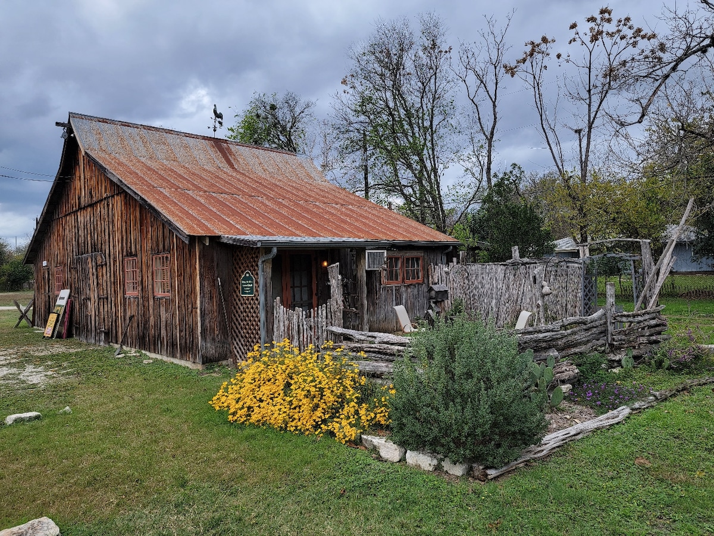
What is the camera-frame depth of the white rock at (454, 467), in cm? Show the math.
Edges: (441, 463), (468, 470)
Physical size parallel to the image plane ≈ 26.7 cm
Size in the image = √((468 - 441)² + (470 - 463)²) = 28 px
Focal length ≈ 470 px
Depth = focal length · physical size / size in the image = 470 · 26.7 / 28 = 448.2 cm
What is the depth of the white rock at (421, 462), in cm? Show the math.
Edges: (405, 456), (438, 464)
Physical size parallel to the image plane ≈ 33.2 cm
Size in the image = √((438 - 405)² + (464 - 456)²) = 34 px
Depth = focal length · physical size / size in the image = 470 · 33.2 / 34 = 458.9 cm
